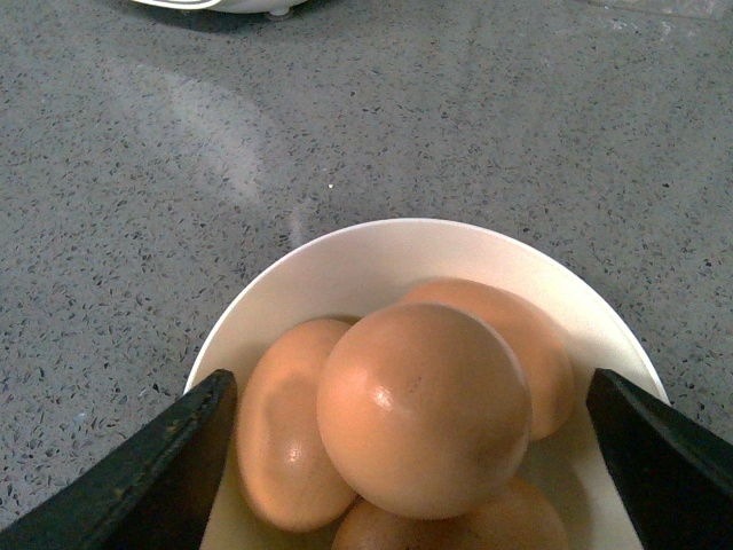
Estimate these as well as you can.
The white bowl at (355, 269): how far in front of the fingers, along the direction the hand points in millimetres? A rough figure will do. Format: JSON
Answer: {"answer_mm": 43}
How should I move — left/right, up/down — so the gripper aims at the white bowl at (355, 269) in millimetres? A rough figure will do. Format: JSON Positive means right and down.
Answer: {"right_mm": -12, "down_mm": -5}
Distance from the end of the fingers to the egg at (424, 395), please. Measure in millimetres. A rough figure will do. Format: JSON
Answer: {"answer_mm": 26}
